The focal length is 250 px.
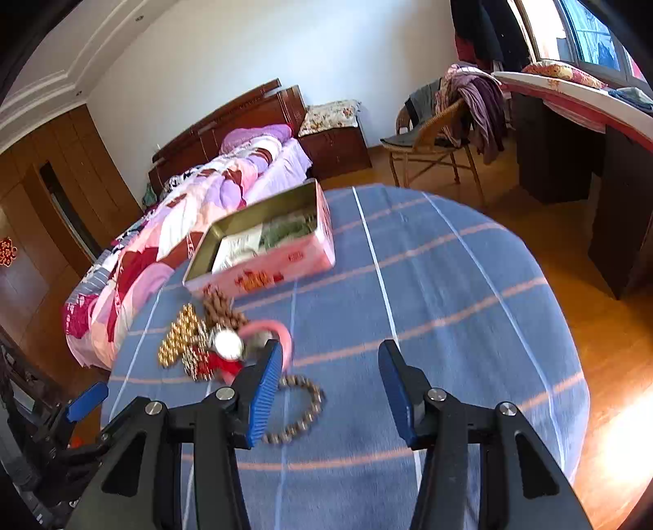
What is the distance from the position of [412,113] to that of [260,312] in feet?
4.731

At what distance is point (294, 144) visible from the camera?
5.831ft

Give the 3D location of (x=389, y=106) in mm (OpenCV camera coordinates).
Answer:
(544, -1595, 1842)

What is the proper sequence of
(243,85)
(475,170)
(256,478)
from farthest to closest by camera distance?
(243,85) → (475,170) → (256,478)

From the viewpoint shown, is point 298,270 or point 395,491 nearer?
point 395,491

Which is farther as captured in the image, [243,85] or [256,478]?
[243,85]

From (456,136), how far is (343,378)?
1.143 meters

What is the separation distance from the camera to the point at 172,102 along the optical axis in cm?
181.5

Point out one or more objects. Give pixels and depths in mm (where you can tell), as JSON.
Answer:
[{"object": "small brown bead bracelet", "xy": [302, 408]}, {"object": "blue checked cloth", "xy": [449, 306], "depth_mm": 185}, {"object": "dark desk", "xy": [571, 135]}, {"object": "watch", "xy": [229, 343], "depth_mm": 221}, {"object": "pink bangle", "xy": [282, 330]}, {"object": "open pink tin", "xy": [265, 269], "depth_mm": 275}]

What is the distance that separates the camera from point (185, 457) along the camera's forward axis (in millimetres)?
158

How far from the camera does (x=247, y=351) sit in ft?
0.721

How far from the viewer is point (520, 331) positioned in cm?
13.8

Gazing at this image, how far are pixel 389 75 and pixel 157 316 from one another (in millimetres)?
2426

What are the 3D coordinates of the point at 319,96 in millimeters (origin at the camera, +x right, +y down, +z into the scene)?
(-93, -1679, 1842)

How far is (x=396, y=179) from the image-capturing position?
56.18 inches

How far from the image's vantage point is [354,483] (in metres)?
0.117

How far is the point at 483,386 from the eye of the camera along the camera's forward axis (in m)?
0.127

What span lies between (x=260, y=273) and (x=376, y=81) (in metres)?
2.316
